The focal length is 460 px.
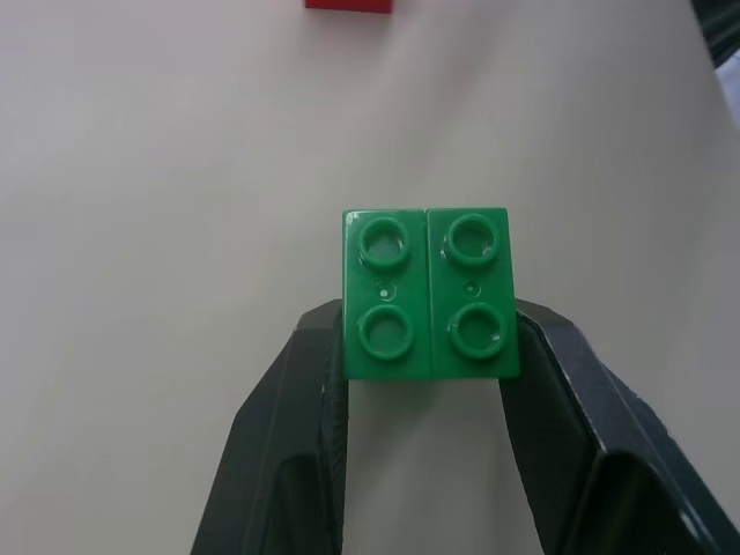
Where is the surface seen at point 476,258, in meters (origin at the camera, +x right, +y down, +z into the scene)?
(0.020, -0.004, 0.084)

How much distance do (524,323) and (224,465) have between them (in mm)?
54

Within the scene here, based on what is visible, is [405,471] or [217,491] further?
[405,471]

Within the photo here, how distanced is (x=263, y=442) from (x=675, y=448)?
5.5 centimetres

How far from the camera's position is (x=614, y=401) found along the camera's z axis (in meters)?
0.06

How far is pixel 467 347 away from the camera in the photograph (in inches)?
3.09

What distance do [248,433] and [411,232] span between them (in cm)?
4.6

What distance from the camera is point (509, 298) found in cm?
8.3

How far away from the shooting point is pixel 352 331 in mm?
84

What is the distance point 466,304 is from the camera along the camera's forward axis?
0.272ft

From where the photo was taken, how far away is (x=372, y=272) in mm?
87

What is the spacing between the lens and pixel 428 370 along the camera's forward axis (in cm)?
8.0

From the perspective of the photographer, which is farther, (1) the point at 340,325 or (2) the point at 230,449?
(1) the point at 340,325

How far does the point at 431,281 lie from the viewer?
8.5 cm

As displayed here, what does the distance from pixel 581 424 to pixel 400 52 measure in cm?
12.9

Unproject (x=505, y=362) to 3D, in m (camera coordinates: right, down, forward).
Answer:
(0.024, 0.015, 0.080)

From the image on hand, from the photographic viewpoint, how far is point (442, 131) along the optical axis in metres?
0.14

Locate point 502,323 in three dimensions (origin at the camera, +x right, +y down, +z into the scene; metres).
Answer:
(0.023, 0.008, 0.080)

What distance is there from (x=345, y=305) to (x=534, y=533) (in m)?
0.05

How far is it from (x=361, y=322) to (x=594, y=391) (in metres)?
0.04
